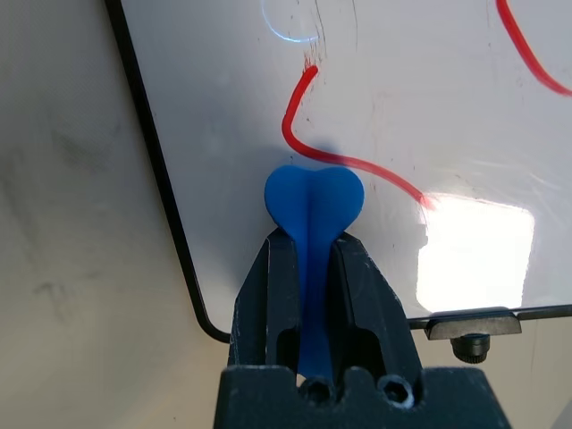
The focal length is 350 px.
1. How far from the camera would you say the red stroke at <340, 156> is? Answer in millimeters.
128
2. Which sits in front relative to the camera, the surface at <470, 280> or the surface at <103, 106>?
surface at <103, 106>
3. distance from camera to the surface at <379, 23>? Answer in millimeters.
113
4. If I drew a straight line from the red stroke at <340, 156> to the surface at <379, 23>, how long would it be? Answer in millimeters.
45
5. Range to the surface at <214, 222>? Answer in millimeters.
136
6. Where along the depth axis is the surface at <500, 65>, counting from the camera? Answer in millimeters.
117
